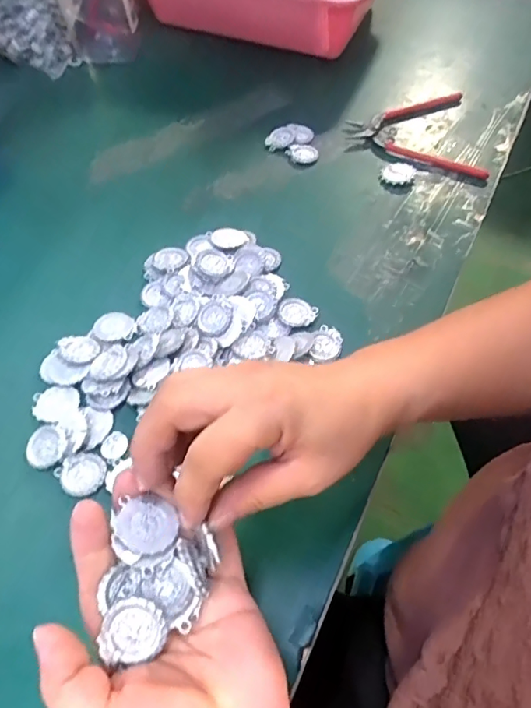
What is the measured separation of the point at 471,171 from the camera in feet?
1.586

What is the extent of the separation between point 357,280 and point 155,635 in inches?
11.48

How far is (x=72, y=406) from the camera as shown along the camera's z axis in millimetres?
364

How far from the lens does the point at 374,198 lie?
47.7 cm

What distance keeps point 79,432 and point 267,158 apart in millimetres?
317

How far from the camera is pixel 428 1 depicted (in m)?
0.696

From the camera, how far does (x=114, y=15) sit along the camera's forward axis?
564mm

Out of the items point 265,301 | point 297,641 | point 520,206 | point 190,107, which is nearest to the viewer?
point 297,641

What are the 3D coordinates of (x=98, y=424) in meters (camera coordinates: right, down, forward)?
(-0.112, 0.047, 0.358)

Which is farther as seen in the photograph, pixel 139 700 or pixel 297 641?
pixel 297 641

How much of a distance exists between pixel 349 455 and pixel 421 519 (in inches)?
35.90

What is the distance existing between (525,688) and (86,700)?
0.169m

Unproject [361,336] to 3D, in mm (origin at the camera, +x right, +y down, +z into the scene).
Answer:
(75, -13, 391)

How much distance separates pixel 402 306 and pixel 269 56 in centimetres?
40.1

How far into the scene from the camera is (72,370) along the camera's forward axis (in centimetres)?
37.7

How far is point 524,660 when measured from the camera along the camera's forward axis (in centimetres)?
19.1

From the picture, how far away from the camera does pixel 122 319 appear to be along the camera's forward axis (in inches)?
15.92

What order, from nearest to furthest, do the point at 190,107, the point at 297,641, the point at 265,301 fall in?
the point at 297,641
the point at 265,301
the point at 190,107

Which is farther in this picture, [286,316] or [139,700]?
[286,316]

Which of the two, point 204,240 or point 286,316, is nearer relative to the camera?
point 286,316

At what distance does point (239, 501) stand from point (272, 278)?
0.212 meters

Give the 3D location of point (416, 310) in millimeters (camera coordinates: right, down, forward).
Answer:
(121, -35, 401)

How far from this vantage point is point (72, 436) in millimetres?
349
